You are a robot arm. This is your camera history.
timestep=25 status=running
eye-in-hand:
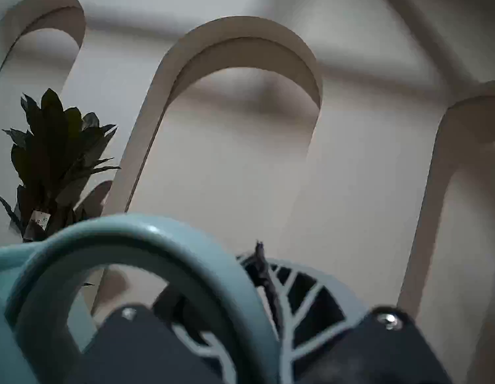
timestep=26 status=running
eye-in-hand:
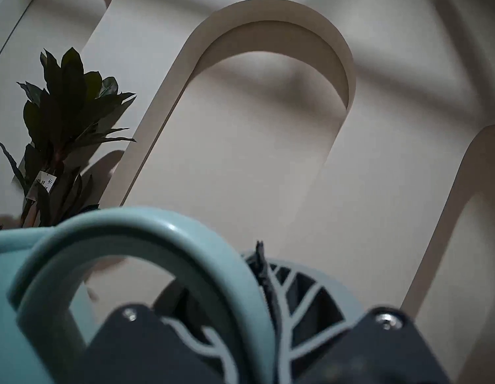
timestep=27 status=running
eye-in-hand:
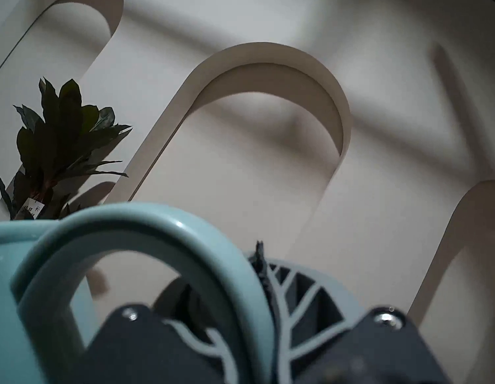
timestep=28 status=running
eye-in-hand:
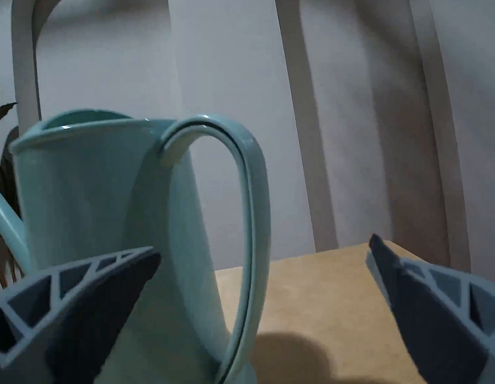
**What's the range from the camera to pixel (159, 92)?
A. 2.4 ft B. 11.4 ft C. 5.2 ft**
C

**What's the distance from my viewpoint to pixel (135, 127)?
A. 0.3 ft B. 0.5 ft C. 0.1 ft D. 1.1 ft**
B

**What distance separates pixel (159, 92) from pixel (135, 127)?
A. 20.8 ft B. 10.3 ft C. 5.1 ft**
C

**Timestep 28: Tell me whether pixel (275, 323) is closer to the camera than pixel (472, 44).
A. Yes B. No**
A

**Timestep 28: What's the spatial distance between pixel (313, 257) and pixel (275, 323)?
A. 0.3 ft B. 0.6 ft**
B

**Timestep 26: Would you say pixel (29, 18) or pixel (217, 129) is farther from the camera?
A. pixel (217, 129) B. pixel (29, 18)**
B

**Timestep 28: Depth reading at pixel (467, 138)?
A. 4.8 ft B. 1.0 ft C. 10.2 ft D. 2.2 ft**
A

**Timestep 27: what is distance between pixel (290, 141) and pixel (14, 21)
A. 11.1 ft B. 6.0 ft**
B

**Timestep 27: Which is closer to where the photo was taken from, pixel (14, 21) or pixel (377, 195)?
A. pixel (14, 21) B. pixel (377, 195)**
B

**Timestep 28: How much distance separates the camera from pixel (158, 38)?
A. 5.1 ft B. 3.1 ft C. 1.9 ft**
A

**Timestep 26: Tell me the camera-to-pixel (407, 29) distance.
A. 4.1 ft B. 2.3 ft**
A

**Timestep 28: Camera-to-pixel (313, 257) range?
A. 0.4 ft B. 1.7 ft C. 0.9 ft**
B

